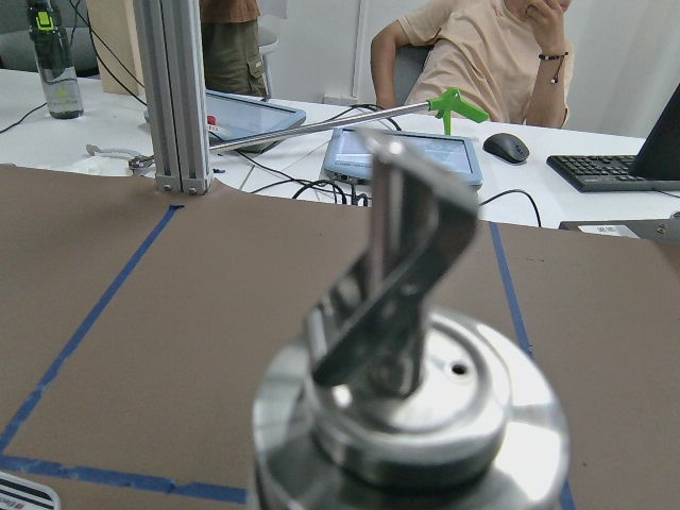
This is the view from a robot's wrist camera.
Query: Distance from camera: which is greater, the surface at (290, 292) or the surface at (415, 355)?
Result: surface at (290, 292)
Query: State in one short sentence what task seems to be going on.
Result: The exact task isn't clear, but a robot or hand-held gripper seems to be working over a brown surface marked with blue tape.
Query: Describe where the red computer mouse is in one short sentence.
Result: The computer mouse is black, not red, and it sits on the white table to the left of the keyboard.
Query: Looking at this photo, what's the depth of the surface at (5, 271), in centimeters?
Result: 49.0
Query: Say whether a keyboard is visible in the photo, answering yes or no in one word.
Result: Yes
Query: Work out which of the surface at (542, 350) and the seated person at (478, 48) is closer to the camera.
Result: surface at (542, 350)
